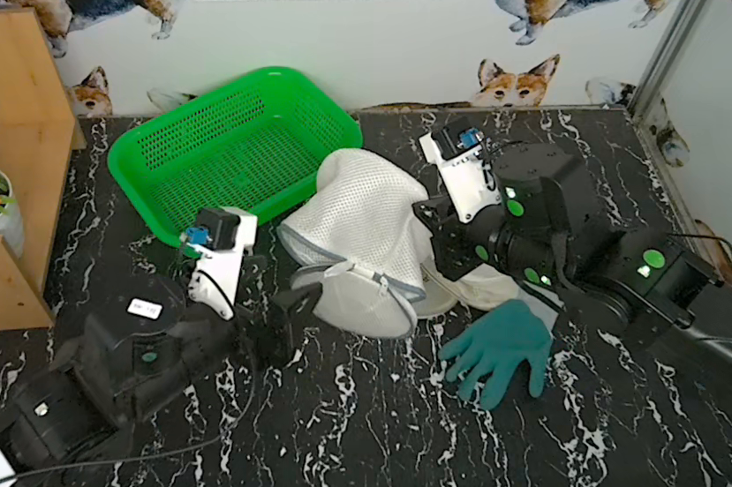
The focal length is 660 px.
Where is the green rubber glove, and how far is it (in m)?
(510, 333), 0.945 m
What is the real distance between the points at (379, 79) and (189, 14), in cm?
36.7
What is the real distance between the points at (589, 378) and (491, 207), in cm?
45.1
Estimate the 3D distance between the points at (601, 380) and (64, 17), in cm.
100.1
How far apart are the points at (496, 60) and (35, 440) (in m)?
0.989
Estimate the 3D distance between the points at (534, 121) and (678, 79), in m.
0.258
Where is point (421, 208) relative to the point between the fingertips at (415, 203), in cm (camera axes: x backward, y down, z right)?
2.5, 0.4, 0.2
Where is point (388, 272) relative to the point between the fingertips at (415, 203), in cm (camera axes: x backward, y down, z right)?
-1.7, 7.8, -2.7
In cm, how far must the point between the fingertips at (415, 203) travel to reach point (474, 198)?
10.8
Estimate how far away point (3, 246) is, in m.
0.810
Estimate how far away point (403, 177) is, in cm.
70.5
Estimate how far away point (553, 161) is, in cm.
52.0
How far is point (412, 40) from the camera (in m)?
1.164
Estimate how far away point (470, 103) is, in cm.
128.3
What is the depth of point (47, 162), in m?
1.091
